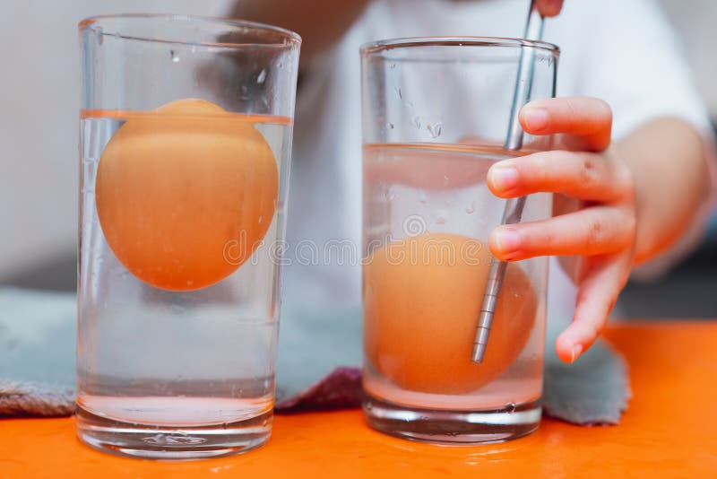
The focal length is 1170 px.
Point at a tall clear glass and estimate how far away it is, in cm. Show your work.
Location: (181, 233)
Endpoints: (170, 456), (192, 18)
Span in pixels = sqrt((192 - 170)^2 + (456 - 18)^2) = 439 px
True span ≈ 12.7 cm
Depth = focal length * true span / span in pixels = 1170 * 12.7 / 439 = 33.8 cm
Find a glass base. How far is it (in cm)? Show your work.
Location: (172, 437)
Endpoints: (77, 435), (267, 439)
Span in pixels = sqrt((267 - 77)^2 + (439 - 435)^2) = 190 px
True span ≈ 5.6 cm
Depth = focal length * true span / span in pixels = 1170 * 5.6 / 190 = 34.5 cm
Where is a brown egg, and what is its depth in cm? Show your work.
Location: (186, 193)
Endpoints: (142, 279), (228, 114)
Span in pixels = sqrt((228 - 142)^2 + (279 - 114)^2) = 186 px
True span ≈ 5.3 cm
Depth = focal length * true span / span in pixels = 1170 * 5.3 / 186 = 33.3 cm
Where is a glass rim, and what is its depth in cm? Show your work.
Location: (195, 19)
Endpoints: (81, 21), (299, 37)
Span in pixels = sqrt((299 - 81)^2 + (37 - 21)^2) = 219 px
True span ≈ 6.4 cm
Depth = focal length * true span / span in pixels = 1170 * 6.4 / 219 = 34.2 cm
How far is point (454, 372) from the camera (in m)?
0.362
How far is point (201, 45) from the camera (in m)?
0.334
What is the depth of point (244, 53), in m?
0.340
